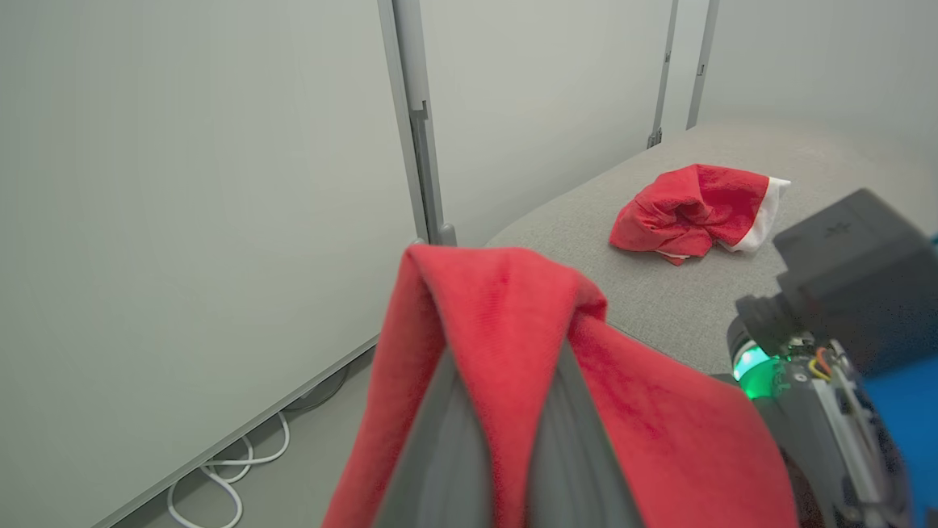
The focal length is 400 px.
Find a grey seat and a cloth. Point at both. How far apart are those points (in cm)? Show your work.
Grey seat: at (672, 300), depth ≈ 43.4 cm
Cloth: at (705, 203), depth ≈ 48.5 cm
Gap across the image ≈ 12.7 cm
Depth gap = 48.5 - 43.4 = 5.1 cm
Distance = √(gap across the image² + depth gap²) = √(12.7² + 5.1²) = 13.7 cm
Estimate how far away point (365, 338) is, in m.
0.78
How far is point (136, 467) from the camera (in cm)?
51.9
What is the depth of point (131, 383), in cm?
48.8
